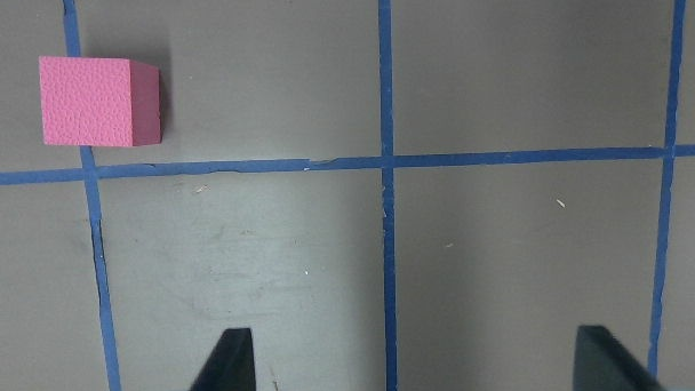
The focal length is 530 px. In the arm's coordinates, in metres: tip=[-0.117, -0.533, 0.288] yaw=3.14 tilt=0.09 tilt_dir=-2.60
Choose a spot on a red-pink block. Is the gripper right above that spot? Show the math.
Red-pink block: pixel (97, 101)
Going straight down, the gripper lands at: (369, 201)
Error right in the image ≈ -0.186 m
Error up in the image ≈ 0.082 m
Image right, in the arm's axes = (cos(yaw), sin(yaw)) = (cos(3.14), sin(3.14)) = (-1.000, 0.002)
Image up, in the arm's axes = (-sin(yaw), cos(yaw)) = (-0.002, -1.000)
Move = error right * image right + error up * image up = -0.186 * (-1.000, 0.002) + 0.082 * (-0.002, -1.000) = (0.186, -0.082) m
Target = tip + move = (-0.117, -0.533) + (0.186, -0.082) = (0.069, -0.615) m
Distance to move = sqrt(0.186^2 + (-0.082)^2) = 0.203 m
Lined up (within 0.02 m)? 0.203 >= 0.02, so no
